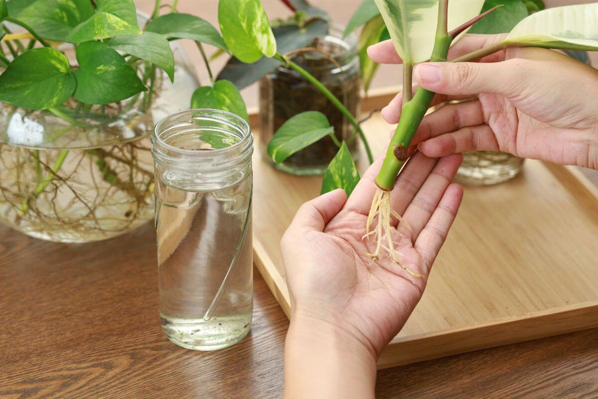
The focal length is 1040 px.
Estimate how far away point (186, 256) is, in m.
0.642
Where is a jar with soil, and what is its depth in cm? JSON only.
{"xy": [308, 97], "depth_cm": 80.6}
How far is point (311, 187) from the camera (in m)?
0.837
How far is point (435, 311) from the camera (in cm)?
70.4
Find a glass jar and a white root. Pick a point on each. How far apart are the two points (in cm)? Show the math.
Glass jar: pixel (203, 228), depth ~ 63.4 cm
White root: pixel (384, 228), depth ~ 66.6 cm
Offset in the image plane ~ 11.3 cm
Depth offset = 66.6 - 63.4 = 3.2 cm
Total distance = sqrt(offset in the image plane**2 + depth offset**2) = sqrt(11.3**2 + 3.2**2) = 11.7 cm
